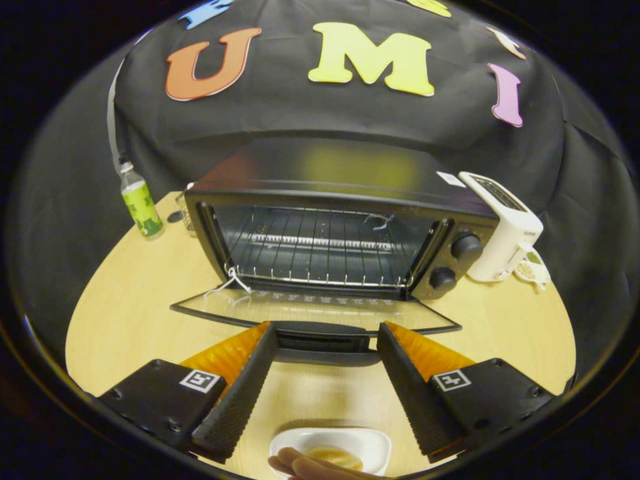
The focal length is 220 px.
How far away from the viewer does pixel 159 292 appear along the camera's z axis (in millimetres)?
262

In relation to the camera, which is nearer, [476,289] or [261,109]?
[476,289]

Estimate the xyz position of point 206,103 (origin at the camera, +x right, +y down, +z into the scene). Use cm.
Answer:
(-29.5, -40.1, 37.1)

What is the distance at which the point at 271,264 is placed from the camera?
282 mm

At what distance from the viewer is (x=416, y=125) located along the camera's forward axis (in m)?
0.418

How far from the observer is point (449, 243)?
0.188 m

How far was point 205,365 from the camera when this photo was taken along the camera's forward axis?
0.077 m

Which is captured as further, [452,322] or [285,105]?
[285,105]

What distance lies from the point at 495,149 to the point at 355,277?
0.623 m

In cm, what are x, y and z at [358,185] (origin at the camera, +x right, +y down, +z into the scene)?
(3.1, -5.2, 17.1)

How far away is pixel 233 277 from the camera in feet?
0.840

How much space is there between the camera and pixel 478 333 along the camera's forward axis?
214 millimetres

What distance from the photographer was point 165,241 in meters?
0.361

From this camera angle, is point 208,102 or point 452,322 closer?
point 452,322

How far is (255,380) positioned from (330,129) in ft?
1.723

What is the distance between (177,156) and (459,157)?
2.604 feet

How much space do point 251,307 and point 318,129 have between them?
0.448 meters
